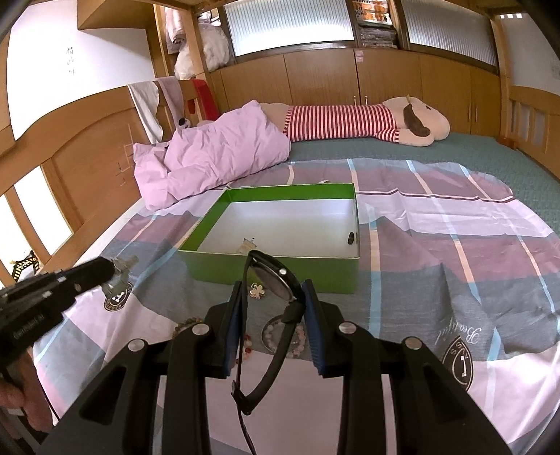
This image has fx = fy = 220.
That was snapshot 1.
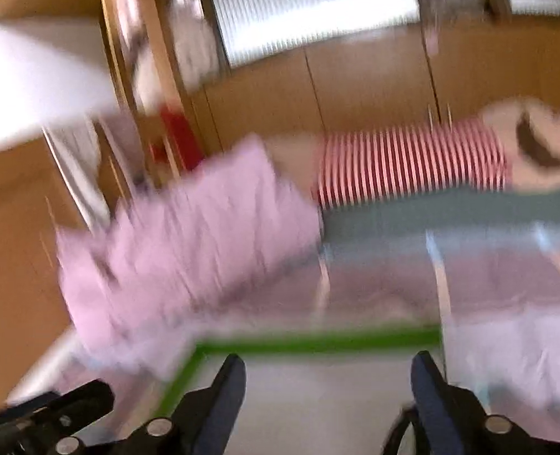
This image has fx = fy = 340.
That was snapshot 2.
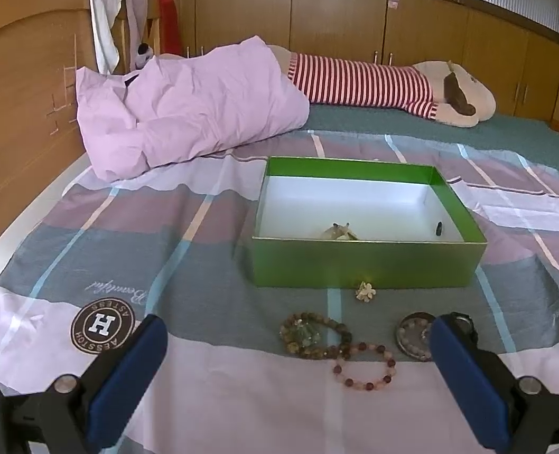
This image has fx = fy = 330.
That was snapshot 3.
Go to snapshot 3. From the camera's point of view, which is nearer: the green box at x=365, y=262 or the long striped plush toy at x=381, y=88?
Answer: The green box.
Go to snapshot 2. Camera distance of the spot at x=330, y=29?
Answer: 104.5 cm.
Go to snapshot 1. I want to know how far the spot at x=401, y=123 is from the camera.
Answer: 79.5 cm.
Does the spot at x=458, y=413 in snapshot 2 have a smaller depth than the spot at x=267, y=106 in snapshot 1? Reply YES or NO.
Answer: YES.
